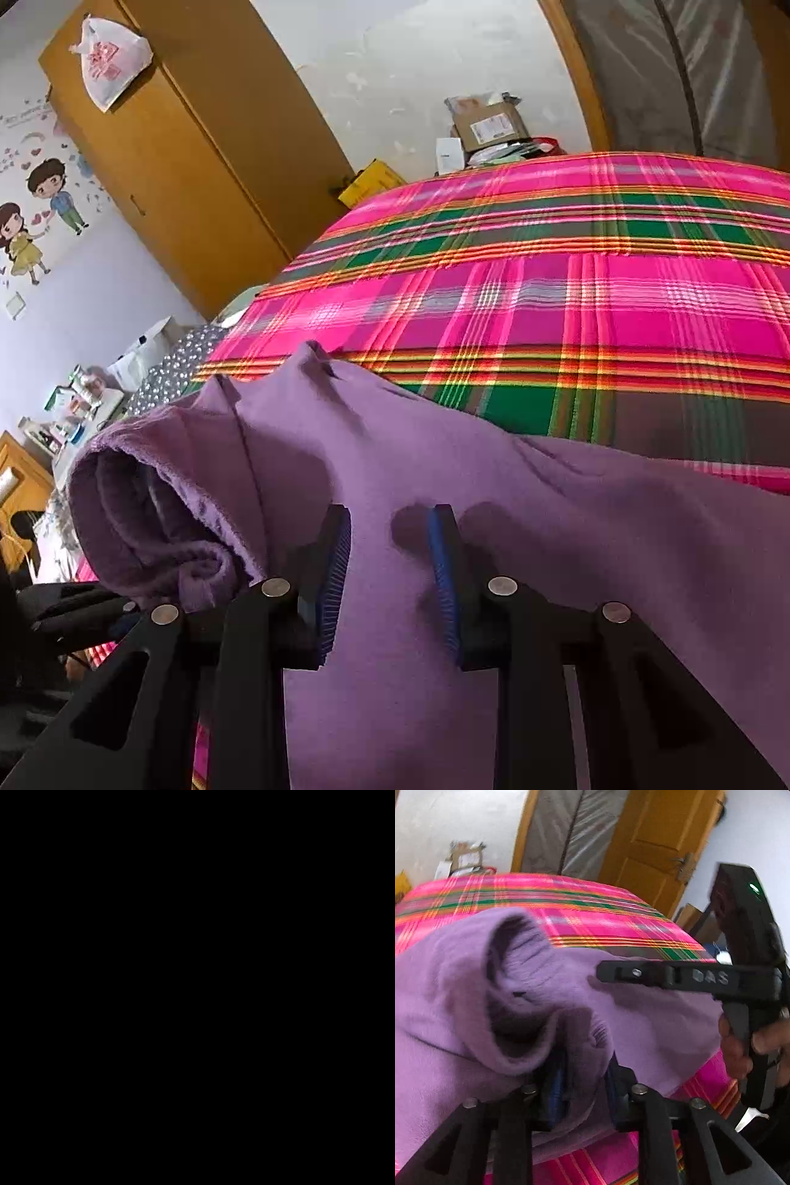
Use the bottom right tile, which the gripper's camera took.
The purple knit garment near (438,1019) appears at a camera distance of 0.108 metres.
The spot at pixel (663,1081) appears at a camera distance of 0.146 metres.
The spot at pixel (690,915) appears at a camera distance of 1.073 metres.
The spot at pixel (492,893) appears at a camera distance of 0.364 metres.
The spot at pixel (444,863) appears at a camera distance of 0.720 metres.
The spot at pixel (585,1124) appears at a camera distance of 0.101 metres.
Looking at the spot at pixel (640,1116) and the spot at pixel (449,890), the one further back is the spot at pixel (449,890).
